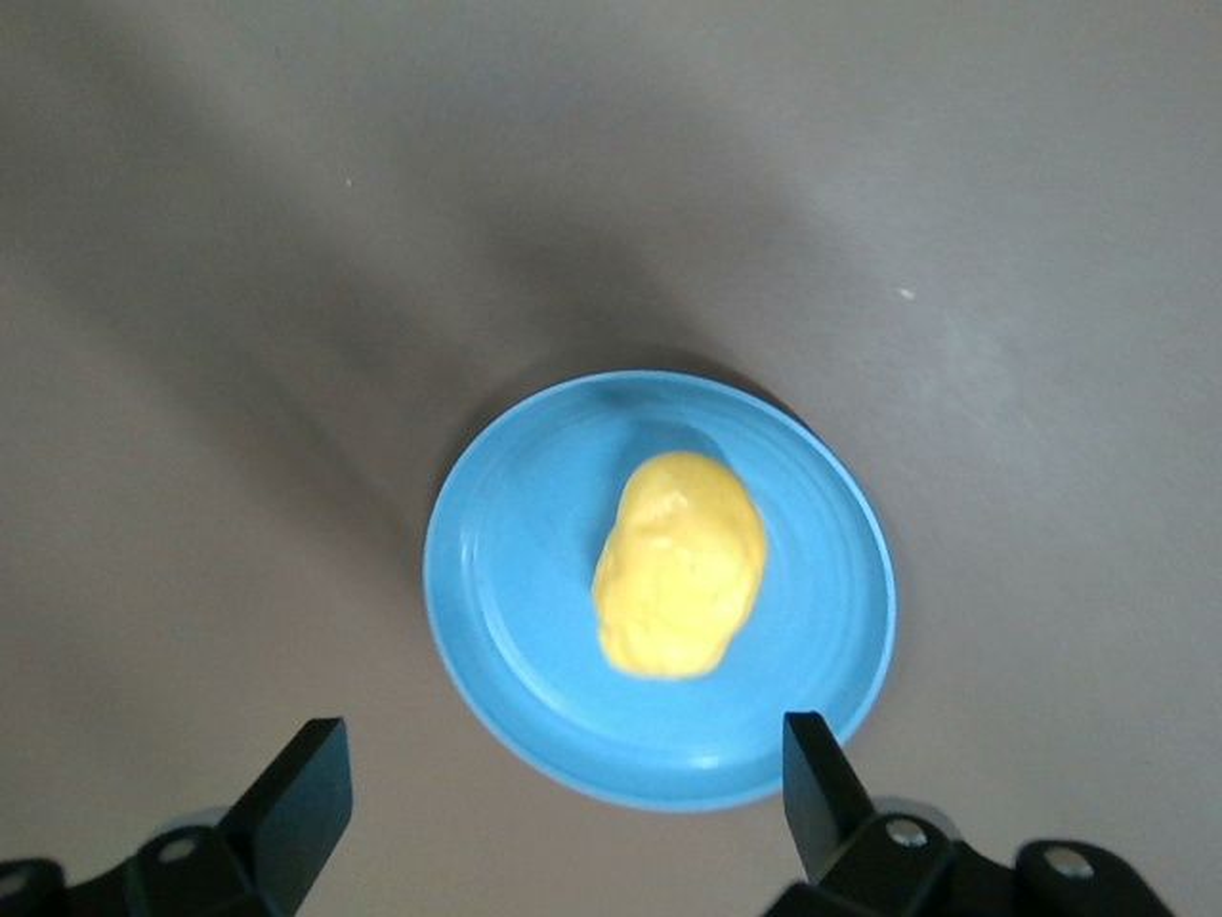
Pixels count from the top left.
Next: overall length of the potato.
0.087 m
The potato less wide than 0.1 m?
Yep
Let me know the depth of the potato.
0.270 m
